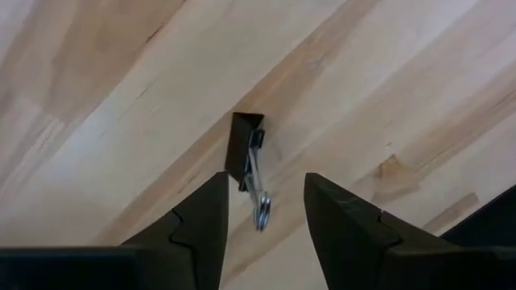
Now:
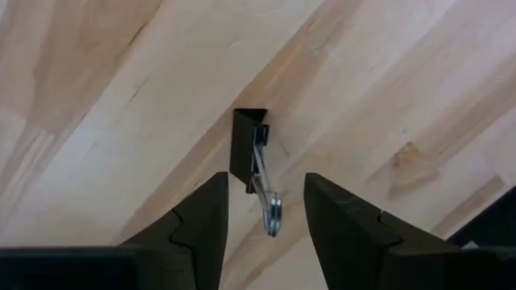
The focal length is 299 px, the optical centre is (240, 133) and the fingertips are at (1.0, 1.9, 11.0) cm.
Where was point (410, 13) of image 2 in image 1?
[403, 35]
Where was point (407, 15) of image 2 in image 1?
[399, 37]
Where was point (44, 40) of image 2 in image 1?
[66, 35]
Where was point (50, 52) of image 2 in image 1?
[69, 47]
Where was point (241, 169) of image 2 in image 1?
[235, 169]
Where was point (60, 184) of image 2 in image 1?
[65, 170]
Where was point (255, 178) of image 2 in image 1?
[248, 178]
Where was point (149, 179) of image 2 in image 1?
[148, 172]
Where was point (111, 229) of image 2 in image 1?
[105, 218]
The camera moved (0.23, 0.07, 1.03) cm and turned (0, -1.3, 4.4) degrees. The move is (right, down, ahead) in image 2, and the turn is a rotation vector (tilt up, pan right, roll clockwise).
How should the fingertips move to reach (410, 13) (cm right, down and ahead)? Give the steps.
Match in image 1: (403, 35)
Lens distortion: small
With the camera's turn undone = (403, 35) rotated by (0, 1.3, -4.4) degrees = (404, 21)
Parallax in y = 21 − 13 = 8 px, too small to triangulate
Estimated depth ≈ 13.0 cm
Right of the camera = (x − centre x) × depth ÷ focal length = (410 − 240) × 13.0 ÷ 299 = 7.4 cm
Down from the camera = (y − centre y) × depth ÷ focal length = (13 − 133) × 13.0 ÷ 299 = -5.2 cm
From the fingertips = (right, down, depth) − fingertips = (7.4, -5.2, 13.0) − (1.0, 1.9, 11.0) = (6.4, -7.1, 2.0) cm
Between the fingers? no
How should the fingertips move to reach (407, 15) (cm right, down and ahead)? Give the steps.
Match in image 1: (399, 37)
Lens distortion: small
With the camera's turn undone = (399, 37) rotated by (0, 1.3, -4.4) degrees = (400, 24)
Parallax in y = 24 − 15 = 9 px, too small to triangulate
Estimated depth ≈ 13.0 cm
Right of the camera = (x − centre x) × depth ÷ focal length = (407 − 240) × 13.0 ÷ 299 = 7.3 cm
Down from the camera = (y − centre y) × depth ÷ focal length = (15 − 133) × 13.0 ÷ 299 = -5.1 cm
From the fingertips = (right, down, depth) − fingertips = (7.3, -5.1, 13.0) − (1.0, 1.9, 11.0) = (6.3, -7.0, 2.0) cm
Between the fingers? no
